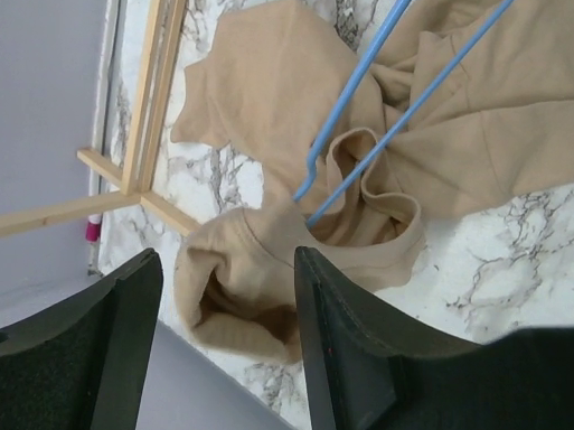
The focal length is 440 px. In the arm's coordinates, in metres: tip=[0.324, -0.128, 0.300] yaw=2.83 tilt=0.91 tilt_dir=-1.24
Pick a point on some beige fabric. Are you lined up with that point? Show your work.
Beige fabric: at (510, 125)
Where the gripper would land, going straight down: (429, 178)
Error right in the image ≈ 0.052 m
Error up in the image ≈ 0.041 m
Image right, in the arm's axes = (cos(yaw), sin(yaw)) = (cos(2.83), sin(2.83)) = (-0.952, 0.307)
Image up, in the arm's axes = (-sin(yaw), cos(yaw)) = (-0.307, -0.952)
Move = error right × image right + error up × image up = 0.052 × (-0.952, 0.307) + 0.041 × (-0.307, -0.952) = (-0.062, -0.023) m
Goal = tip + move = (0.324, -0.128) + (-0.062, -0.023) = (0.262, -0.151) m
Distance to move = √((-0.062)² + (-0.023)²) = 0.066 m
Lined up (within 0.02 m)? 0.066 ≥ 0.02, so no
